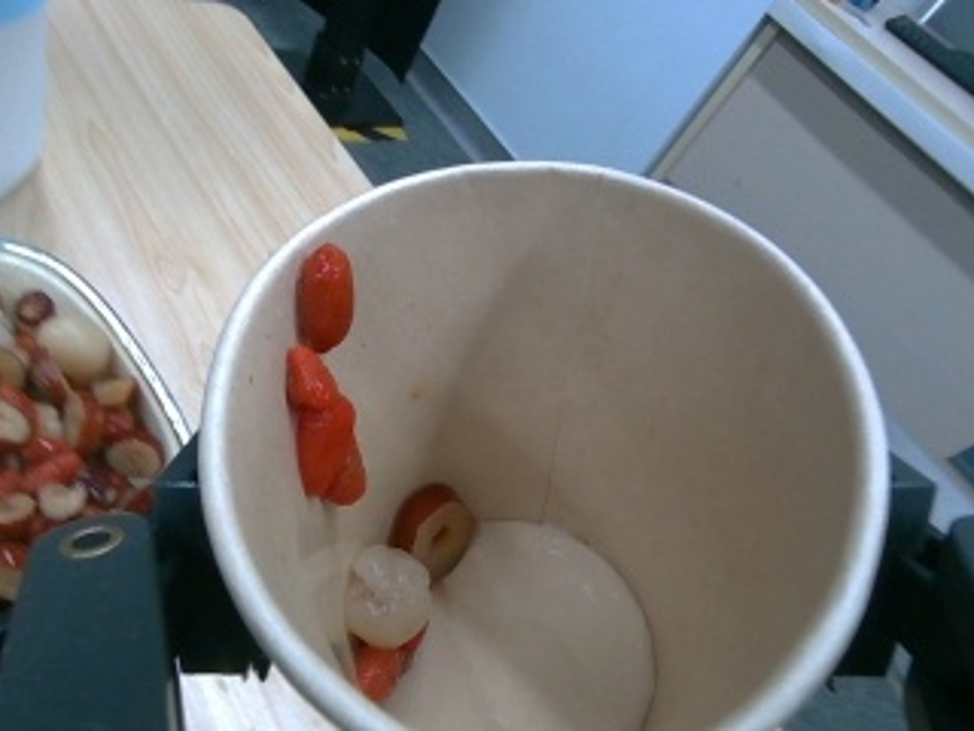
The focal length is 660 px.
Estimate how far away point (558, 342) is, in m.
0.125
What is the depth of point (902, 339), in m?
1.173
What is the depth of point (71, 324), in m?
0.207
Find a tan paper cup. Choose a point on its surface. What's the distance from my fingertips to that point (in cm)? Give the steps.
Where the fingertips would meet: at (503, 403), depth ≈ 11.2 cm
Tan paper cup: at (658, 348), depth ≈ 10.9 cm
Forward = object depth - fingertip depth = 10.9 - 11.2 = -0.3 cm
Right of the fingertips ≈ 2.5 cm
Down from the fingertips ≈ -0.9 cm
Distance = sqrt(forward^2 + right^2 + down^2) = sqrt((-0.3)^2 + 2.5^2 + (-0.9)^2) = 2.7 cm
